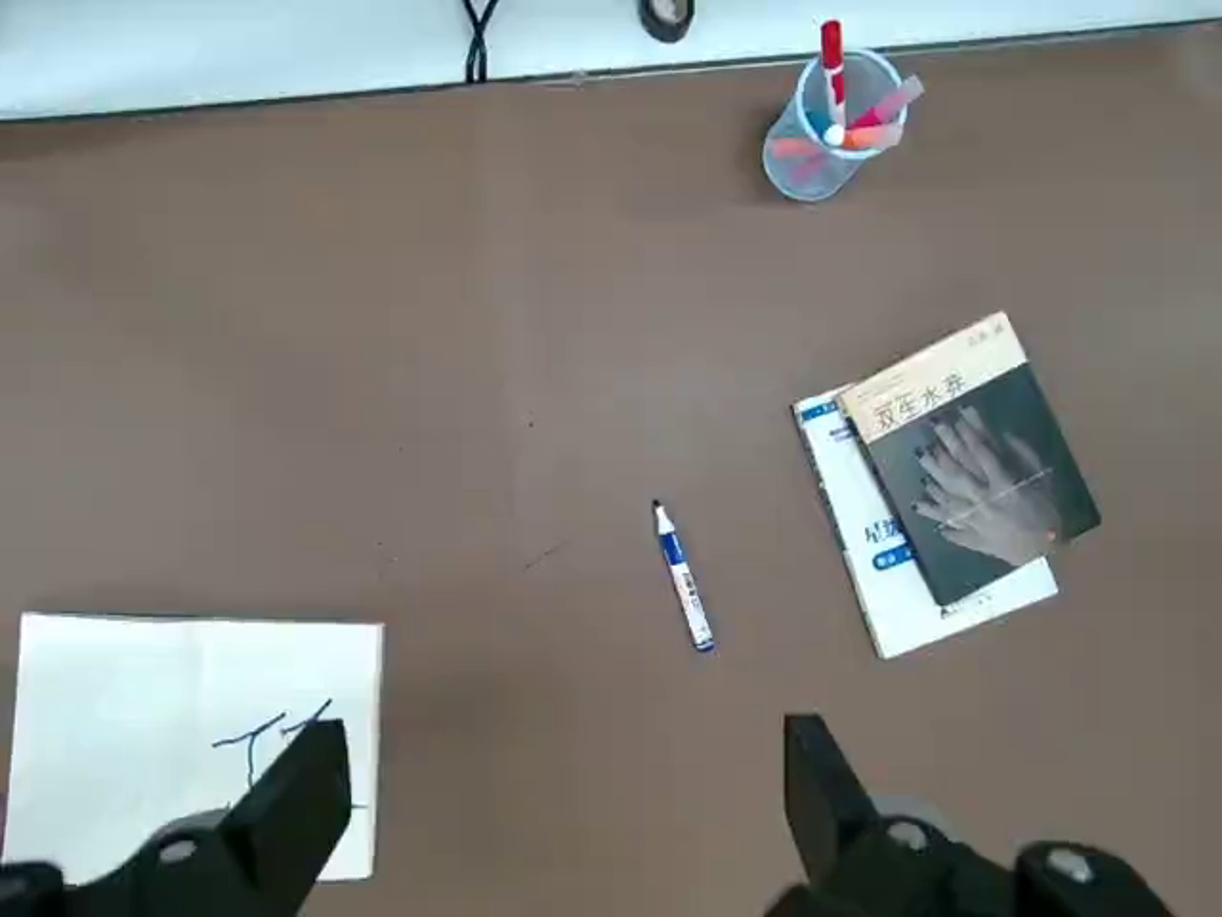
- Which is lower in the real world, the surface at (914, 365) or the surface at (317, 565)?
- the surface at (317, 565)
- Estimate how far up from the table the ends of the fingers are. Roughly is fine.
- approx. 0.49 m
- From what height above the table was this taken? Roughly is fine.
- approx. 0.64 m
